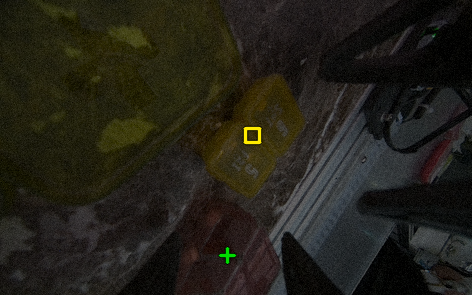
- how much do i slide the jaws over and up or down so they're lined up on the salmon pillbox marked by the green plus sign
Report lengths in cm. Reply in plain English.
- Move the gripper 0.2 centimetres left and 2.5 centimetres down.
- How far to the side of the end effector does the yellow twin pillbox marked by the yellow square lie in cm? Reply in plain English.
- Estimate: 1.2 centimetres right.
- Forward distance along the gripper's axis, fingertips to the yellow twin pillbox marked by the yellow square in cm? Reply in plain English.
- 1.8 centimetres ahead.
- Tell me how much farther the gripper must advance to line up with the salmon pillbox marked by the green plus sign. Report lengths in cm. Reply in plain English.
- 0.7 centimetres ahead.
